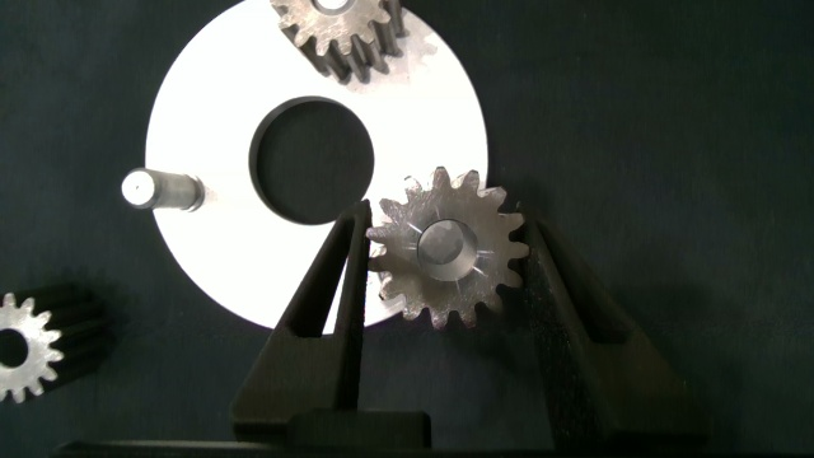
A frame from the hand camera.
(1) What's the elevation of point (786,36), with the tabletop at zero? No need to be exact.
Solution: 0 mm
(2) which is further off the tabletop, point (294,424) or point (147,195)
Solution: Point (294,424)
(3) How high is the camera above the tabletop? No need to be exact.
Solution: 167 mm
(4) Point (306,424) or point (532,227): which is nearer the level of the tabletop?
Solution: Point (532,227)
